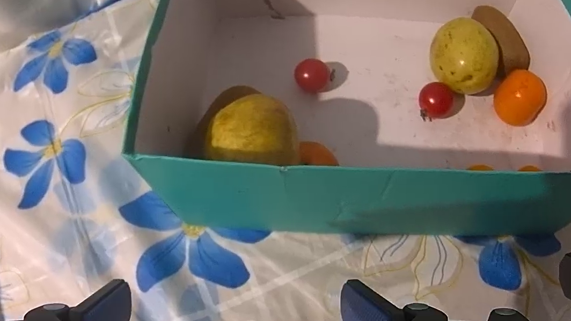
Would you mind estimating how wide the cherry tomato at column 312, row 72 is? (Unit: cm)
2.7
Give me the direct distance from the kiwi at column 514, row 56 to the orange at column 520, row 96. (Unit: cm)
4.4
